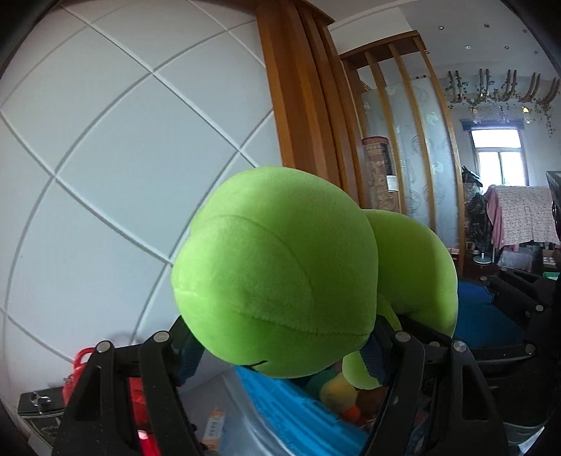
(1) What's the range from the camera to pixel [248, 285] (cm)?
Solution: About 6.5 centimetres.
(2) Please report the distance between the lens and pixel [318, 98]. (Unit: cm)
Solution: Looks like 76.5 centimetres.
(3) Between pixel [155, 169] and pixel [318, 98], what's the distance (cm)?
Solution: Approximately 69.9 centimetres.
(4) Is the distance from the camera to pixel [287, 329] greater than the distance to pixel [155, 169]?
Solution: nope
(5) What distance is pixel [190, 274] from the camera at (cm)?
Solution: It's about 6.8 centimetres away.
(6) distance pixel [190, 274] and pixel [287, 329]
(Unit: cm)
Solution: About 3.7 centimetres apart.
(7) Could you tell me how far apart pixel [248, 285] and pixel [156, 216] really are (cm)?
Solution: I'd say 57.7 centimetres.
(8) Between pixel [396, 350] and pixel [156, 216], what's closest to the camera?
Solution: pixel [396, 350]
